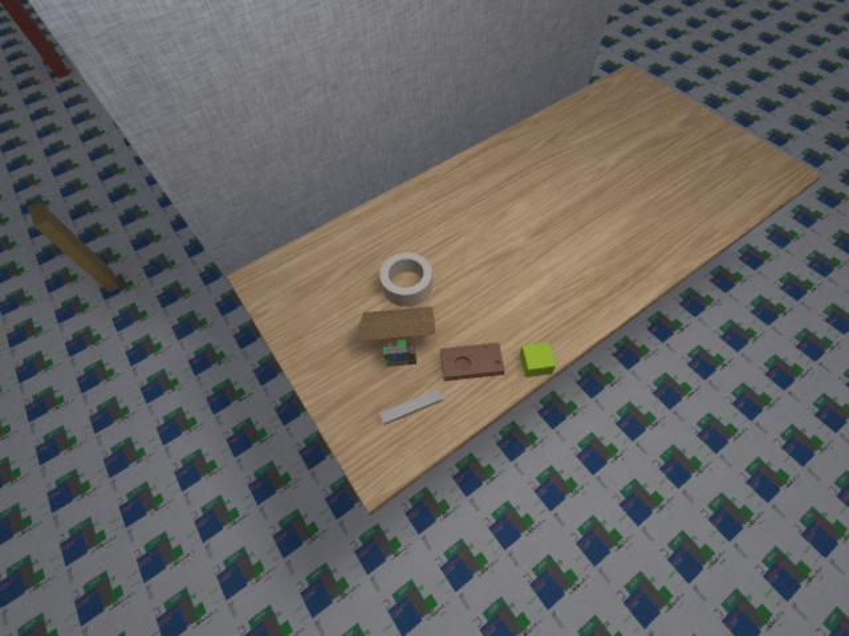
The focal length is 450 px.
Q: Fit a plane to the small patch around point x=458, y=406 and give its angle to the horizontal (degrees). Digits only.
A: 0
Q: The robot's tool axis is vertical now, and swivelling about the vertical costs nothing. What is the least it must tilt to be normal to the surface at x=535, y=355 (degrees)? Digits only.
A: 0
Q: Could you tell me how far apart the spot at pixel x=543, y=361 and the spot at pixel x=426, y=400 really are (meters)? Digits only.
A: 0.23
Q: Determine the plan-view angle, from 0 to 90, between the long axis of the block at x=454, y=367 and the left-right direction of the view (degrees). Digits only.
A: 6
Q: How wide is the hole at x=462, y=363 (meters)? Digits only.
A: 0.03
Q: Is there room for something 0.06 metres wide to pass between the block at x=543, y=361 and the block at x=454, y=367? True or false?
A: false
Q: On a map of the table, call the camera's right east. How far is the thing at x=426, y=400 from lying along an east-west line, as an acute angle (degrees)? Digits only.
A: 23
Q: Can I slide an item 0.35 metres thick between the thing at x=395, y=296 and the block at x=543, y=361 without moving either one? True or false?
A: false
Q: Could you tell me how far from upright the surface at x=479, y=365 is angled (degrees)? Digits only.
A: 90
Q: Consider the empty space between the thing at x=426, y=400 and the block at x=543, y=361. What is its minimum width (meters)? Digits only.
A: 0.17
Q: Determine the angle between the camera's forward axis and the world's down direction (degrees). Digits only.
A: 31
